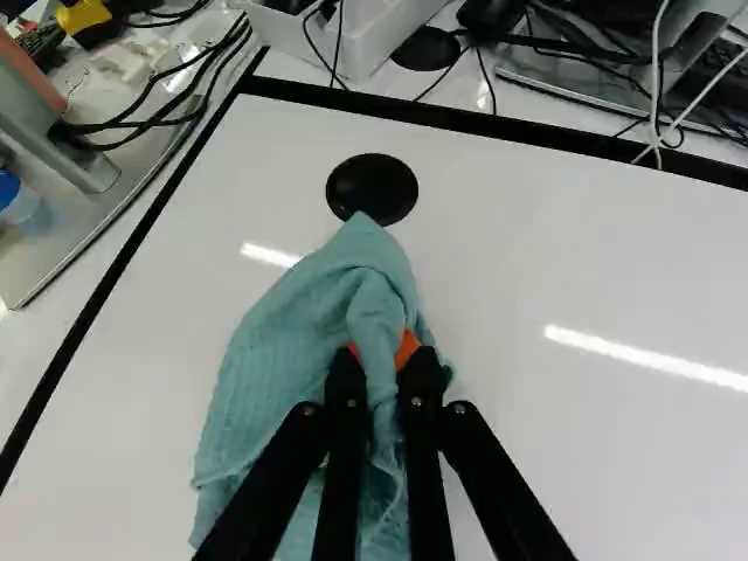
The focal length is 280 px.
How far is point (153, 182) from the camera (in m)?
0.338
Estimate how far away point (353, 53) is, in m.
0.288
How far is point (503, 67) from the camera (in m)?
0.312
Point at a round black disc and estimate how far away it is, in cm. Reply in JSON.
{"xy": [372, 184], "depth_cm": 27.2}
